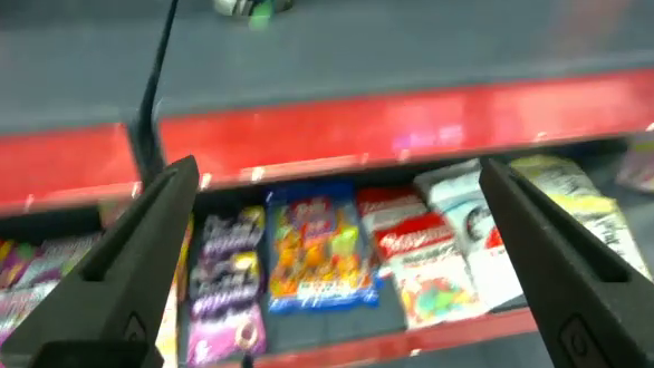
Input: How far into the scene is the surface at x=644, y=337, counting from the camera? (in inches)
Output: 2.6
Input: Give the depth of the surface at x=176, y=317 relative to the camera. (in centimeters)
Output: 52.4
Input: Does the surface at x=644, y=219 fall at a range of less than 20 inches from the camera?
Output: no
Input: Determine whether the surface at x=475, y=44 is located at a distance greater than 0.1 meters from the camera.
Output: yes
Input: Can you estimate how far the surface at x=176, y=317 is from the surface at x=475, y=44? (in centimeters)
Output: 51.0
